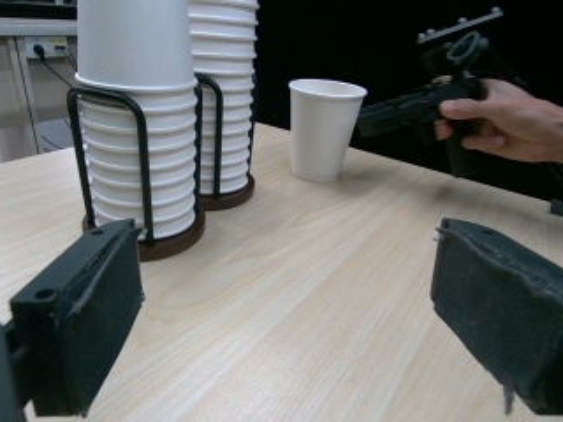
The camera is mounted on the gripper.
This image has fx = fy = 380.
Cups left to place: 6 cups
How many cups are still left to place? There are 6 cups left to place.
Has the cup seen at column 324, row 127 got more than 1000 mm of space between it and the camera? No.
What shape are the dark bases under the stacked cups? Round, like discs
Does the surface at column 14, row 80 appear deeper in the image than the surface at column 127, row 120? Yes.
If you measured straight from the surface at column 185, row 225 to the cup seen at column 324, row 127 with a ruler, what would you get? 202 mm.
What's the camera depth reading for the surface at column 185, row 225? 320 mm.
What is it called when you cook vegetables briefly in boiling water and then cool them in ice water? Blanching
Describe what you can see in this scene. White paper cups are stacked in two black wire holders on a light wood-grain table, and another white cup stands apart from them. On the right, a hand holds a black handheld device near the single cup. Two dark gripper jaws show at the lower left and right edges.
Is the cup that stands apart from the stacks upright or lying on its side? The cup is standing upright.
